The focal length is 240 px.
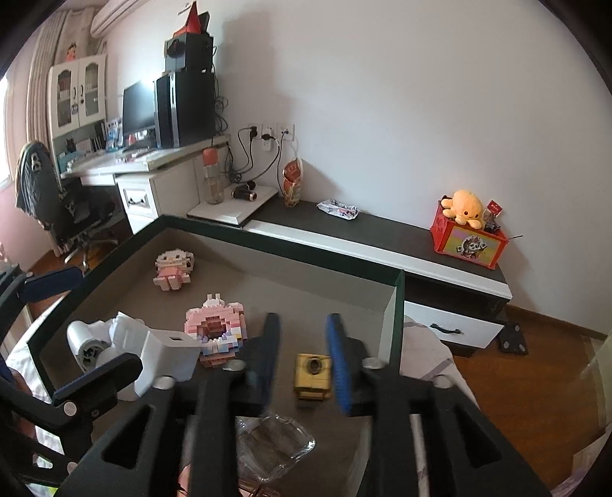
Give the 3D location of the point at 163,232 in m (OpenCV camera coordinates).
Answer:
(-0.172, -0.037, 0.258)

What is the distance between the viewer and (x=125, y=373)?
0.079 metres

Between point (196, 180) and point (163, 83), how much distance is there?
0.515m

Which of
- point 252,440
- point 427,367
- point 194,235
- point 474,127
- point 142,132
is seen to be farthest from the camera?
point 142,132

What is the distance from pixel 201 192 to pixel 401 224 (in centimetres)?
97.5

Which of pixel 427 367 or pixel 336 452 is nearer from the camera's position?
pixel 336 452

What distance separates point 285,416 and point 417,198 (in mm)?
1084

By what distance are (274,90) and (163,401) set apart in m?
1.209

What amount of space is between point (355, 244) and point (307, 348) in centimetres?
74.1

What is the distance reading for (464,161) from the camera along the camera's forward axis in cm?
79.7

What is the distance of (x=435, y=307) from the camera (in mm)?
802

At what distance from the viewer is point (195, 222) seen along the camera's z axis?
0.244 meters

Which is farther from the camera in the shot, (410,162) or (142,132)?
(142,132)

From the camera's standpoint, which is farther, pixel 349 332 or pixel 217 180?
pixel 217 180

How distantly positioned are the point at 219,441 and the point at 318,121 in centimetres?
112.9

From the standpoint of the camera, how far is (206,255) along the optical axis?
262mm

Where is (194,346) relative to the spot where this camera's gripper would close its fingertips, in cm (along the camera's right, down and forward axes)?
(-7.2, 2.0, 0.9)

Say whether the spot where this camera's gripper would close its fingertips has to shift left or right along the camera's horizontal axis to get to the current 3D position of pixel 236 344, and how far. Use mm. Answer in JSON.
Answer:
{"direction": "left", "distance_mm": 49}

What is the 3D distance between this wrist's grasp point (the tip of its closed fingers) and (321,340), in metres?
0.077

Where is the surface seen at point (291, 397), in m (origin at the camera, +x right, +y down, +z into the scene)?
(-0.007, 0.100, 0.155)

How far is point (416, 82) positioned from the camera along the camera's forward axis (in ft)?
2.239

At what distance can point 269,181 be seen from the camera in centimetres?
118.5

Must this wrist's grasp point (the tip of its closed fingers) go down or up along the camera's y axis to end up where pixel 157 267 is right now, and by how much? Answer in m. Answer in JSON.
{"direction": "up", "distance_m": 0.030}

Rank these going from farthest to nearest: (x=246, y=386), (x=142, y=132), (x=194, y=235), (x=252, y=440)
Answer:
(x=142, y=132)
(x=194, y=235)
(x=252, y=440)
(x=246, y=386)

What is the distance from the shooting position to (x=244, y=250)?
0.239 m

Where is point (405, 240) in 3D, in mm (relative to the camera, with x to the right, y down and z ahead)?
(438, -90, 930)

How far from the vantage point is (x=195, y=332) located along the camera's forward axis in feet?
0.536
